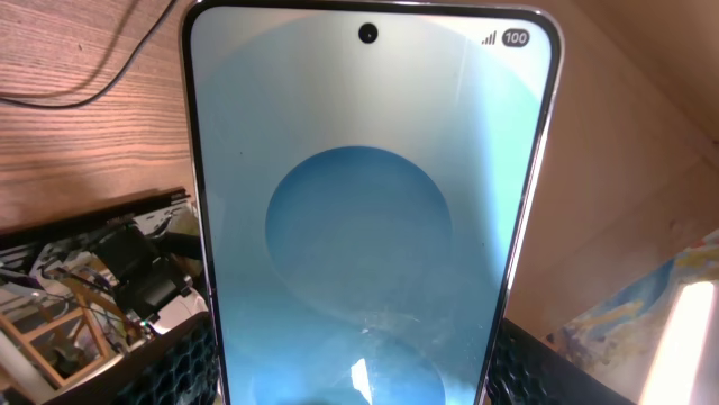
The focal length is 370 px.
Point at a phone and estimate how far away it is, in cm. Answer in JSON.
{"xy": [371, 105], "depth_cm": 6.9}
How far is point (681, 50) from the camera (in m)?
0.63
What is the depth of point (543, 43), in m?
0.07
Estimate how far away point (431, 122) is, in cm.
7.0
